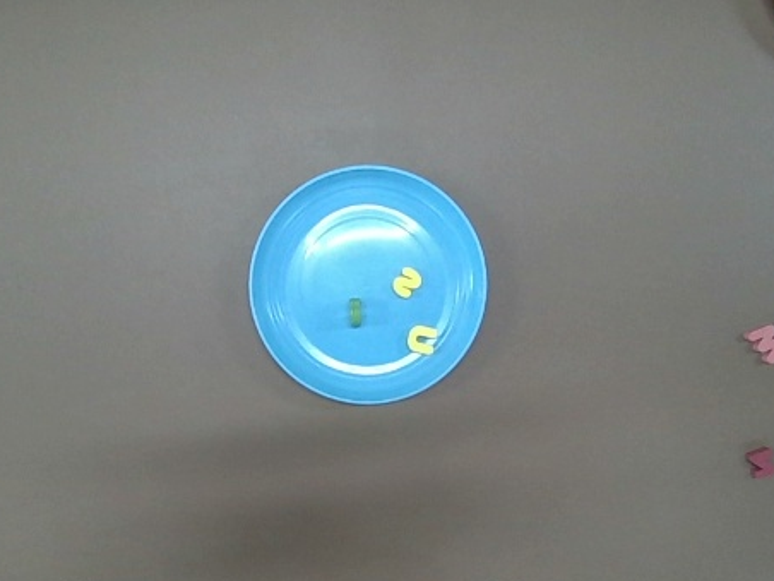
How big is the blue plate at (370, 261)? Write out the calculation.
Physical span: about 19.8 cm
Opposite edges: (250, 285), (487, 285)
Span in pixels = 487 - 250 = 237 px
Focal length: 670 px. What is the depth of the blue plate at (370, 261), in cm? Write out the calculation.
Depth = focal length * physical span / span in pixels = 670 * 19.8 / 237 = 56.0 cm
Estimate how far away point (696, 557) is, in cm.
61.4
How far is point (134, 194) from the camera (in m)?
0.564
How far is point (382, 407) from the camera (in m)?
0.590
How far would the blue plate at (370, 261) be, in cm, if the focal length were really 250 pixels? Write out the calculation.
Depth = focal length * physical span / span in pixels = 250 * 19.8 / 237 = 20.9 cm
